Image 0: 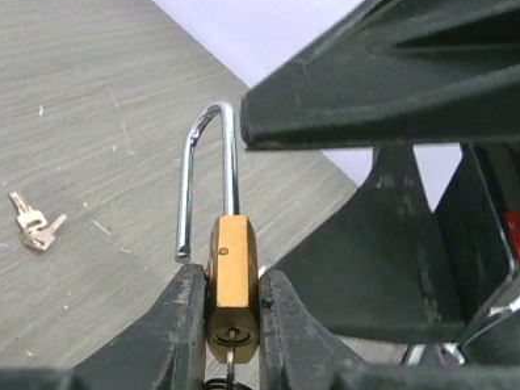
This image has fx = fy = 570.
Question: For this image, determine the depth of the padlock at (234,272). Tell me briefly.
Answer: I'd say 12.7 cm.

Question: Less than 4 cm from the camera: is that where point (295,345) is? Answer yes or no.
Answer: no

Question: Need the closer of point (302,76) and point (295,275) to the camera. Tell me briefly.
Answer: Pretty sure it's point (302,76).

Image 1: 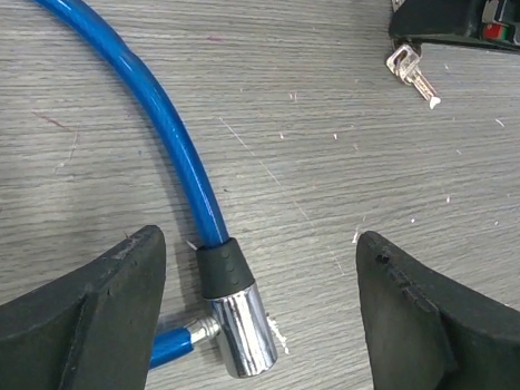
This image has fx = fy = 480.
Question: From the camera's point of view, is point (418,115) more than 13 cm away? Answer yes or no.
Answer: yes

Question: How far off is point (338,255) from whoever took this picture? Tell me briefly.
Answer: I'd estimate 26.5 cm.

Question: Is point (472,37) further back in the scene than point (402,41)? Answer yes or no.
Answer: no

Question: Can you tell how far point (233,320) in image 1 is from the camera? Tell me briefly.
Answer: Maybe 21.0 cm.

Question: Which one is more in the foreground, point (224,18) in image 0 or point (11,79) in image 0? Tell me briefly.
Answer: Looks like point (11,79) in image 0.

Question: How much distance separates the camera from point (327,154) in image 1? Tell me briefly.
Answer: Estimated at 26.3 cm.

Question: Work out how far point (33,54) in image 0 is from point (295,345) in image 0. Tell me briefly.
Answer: About 54.8 cm apart.

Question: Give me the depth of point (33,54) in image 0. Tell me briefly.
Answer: 56.0 cm.

